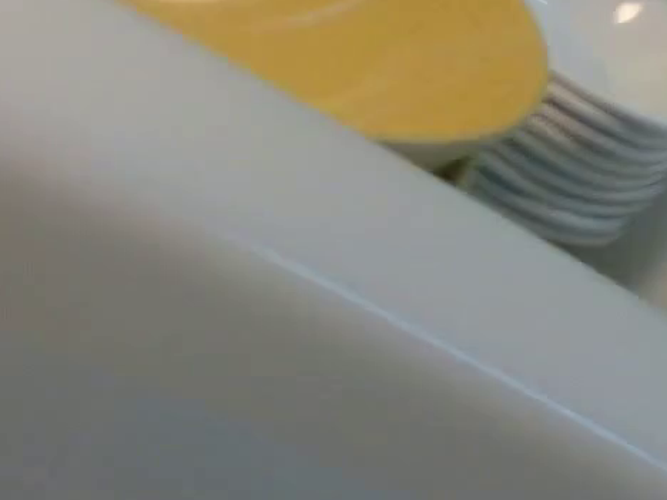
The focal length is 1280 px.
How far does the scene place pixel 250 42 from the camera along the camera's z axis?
0.341 m

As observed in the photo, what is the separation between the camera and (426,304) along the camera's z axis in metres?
0.126

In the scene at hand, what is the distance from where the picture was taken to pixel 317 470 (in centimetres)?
14.1

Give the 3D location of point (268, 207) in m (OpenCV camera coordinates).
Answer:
(-0.006, -0.004, 0.122)

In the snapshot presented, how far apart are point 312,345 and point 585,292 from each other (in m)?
0.034

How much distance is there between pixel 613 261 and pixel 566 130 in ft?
0.330

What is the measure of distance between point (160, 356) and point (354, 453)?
0.023 metres

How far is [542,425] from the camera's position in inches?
5.05

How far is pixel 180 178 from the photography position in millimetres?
118

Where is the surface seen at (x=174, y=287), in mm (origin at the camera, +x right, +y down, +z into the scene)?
(-14, 3, 121)

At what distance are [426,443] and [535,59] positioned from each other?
0.182 metres

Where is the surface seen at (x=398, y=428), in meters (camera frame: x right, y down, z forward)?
(0.007, 0.018, 0.132)

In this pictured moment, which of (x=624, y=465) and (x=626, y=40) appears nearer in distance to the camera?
(x=624, y=465)

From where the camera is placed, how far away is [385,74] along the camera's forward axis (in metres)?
0.320

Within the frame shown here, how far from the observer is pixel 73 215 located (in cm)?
11.6

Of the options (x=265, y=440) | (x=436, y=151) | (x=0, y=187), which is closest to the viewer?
(x=0, y=187)

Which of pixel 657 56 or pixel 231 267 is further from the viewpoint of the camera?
pixel 657 56

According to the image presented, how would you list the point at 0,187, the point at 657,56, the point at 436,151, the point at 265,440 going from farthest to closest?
the point at 657,56
the point at 436,151
the point at 265,440
the point at 0,187

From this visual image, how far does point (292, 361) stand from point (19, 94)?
1.38 inches

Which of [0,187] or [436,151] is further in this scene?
[436,151]

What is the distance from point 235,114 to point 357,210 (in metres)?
0.015

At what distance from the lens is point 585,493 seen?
0.135 meters

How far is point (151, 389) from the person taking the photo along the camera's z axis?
0.134 meters
